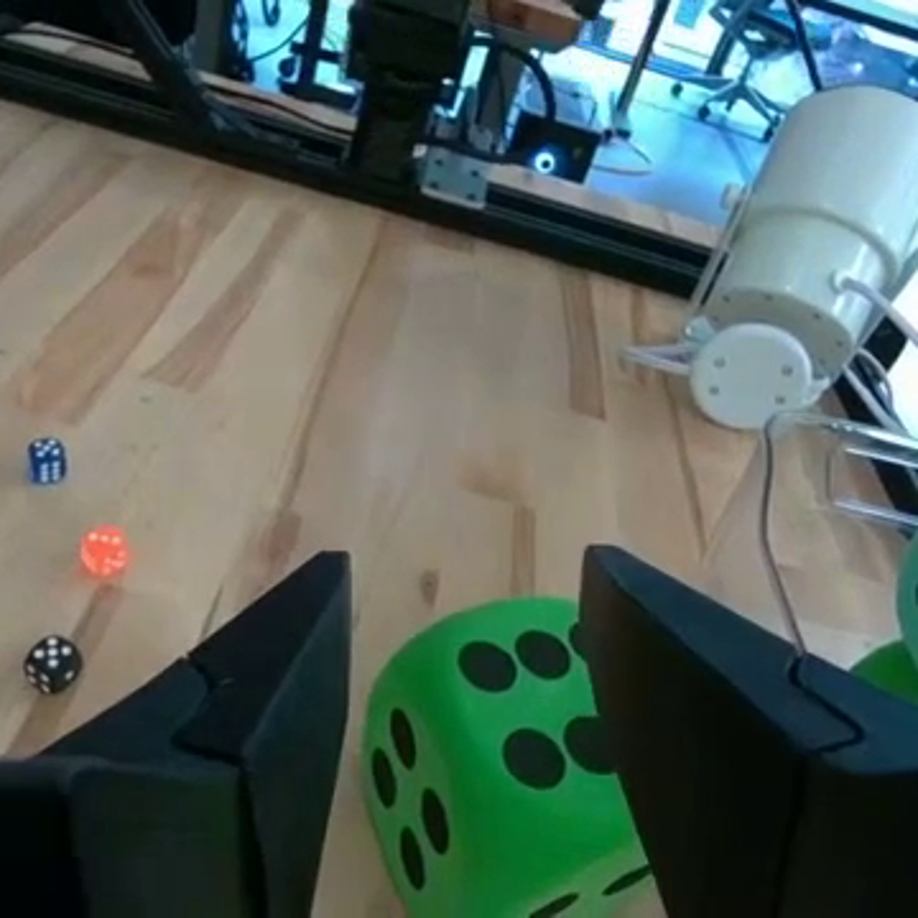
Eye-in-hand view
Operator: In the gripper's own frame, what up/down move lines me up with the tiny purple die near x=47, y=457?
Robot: down by 66 millimeters
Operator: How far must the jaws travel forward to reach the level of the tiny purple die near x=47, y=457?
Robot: 229 millimeters
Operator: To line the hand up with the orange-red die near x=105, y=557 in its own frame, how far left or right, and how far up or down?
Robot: left by 124 millimeters / down by 92 millimeters
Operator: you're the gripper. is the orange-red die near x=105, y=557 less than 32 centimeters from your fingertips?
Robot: yes
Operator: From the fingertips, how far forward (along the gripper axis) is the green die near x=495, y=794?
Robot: 69 millimeters
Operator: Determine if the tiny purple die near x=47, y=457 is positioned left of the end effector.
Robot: yes
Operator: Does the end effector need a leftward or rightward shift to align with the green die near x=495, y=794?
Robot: right
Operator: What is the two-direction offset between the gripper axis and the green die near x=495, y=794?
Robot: right by 13 millimeters / down by 96 millimeters
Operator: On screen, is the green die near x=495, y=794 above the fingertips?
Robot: no
